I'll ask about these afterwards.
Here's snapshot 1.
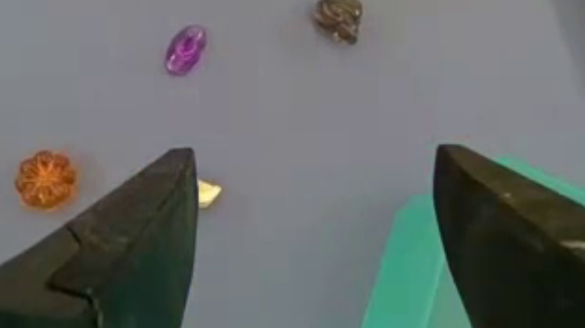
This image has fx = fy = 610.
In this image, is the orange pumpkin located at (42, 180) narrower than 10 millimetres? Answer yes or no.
No
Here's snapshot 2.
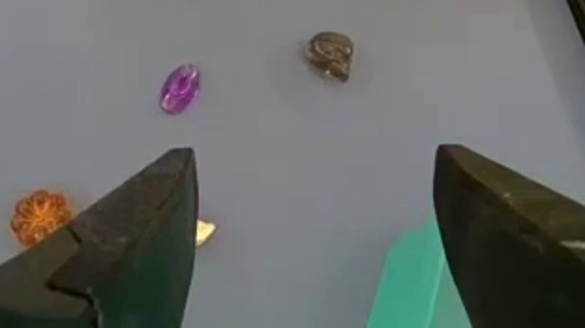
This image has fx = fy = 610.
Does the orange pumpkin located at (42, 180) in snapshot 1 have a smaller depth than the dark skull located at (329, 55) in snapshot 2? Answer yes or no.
Yes
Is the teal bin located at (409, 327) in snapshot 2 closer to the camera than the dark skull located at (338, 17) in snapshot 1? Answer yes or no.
Yes
